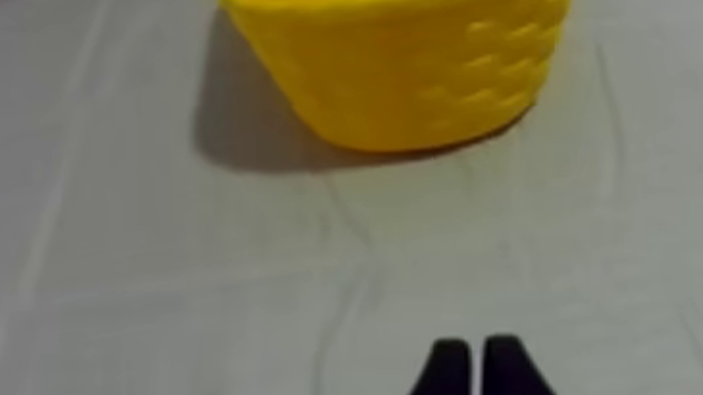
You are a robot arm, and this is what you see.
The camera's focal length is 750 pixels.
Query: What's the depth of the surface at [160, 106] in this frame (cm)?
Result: 50.0 cm
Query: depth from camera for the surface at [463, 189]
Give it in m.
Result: 0.397 m
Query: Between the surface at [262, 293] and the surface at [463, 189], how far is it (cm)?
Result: 12.0 cm
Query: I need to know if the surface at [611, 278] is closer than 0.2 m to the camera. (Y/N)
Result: N
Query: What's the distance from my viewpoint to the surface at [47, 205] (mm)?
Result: 449 mm
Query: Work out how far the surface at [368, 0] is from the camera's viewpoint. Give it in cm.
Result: 32.8 cm
